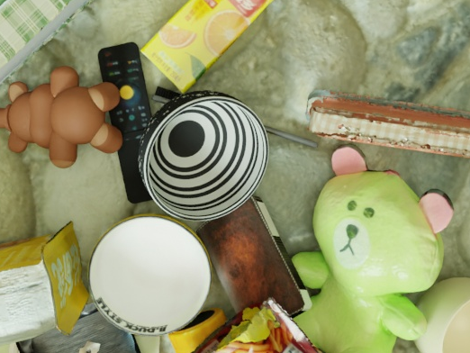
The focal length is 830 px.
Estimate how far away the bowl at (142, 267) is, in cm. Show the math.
Endpoints: (88, 273), (212, 273)
Real size ≈ 12.0 cm
Size in pixels = 212 - 88 = 124 px
Depth = focal length * real size / size in pixels = 830 * 12.0 / 124 = 80.3 cm
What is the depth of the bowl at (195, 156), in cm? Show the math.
Endpoints: (138, 157), (268, 157)
Real size ≈ 12.1 cm
Size in pixels = 268 - 138 = 130 px
Depth = focal length * real size / size in pixels = 830 * 12.1 / 130 = 77.3 cm
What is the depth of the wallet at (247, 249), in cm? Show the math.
Endpoints: (238, 208), (292, 316)
Real size ≈ 11.6 cm
Size in pixels = sqrt((292 - 238)^2 + (316 - 208)^2) = 121 px
Depth = focal length * real size / size in pixels = 830 * 11.6 / 121 = 79.6 cm
